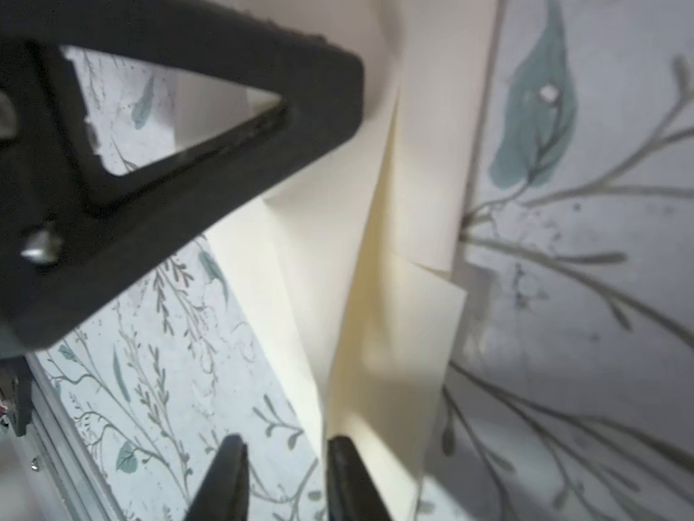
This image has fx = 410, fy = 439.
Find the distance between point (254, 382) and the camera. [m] around 0.138 m
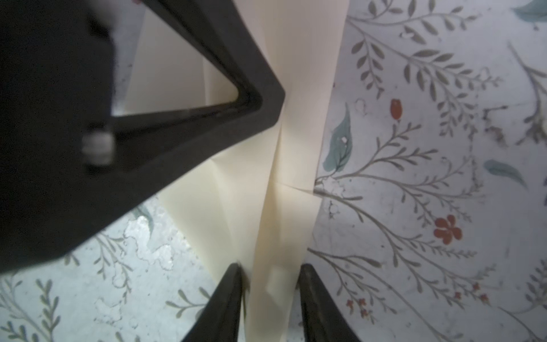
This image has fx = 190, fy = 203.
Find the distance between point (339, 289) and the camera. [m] around 0.098 m
